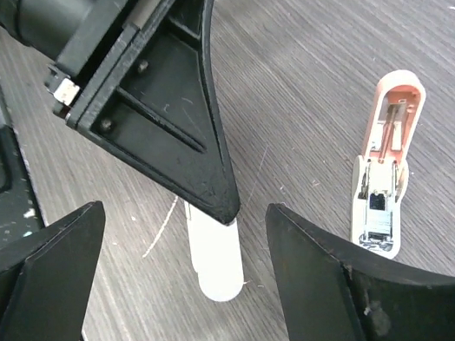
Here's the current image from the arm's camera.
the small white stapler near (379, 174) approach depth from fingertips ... 2.0 in.
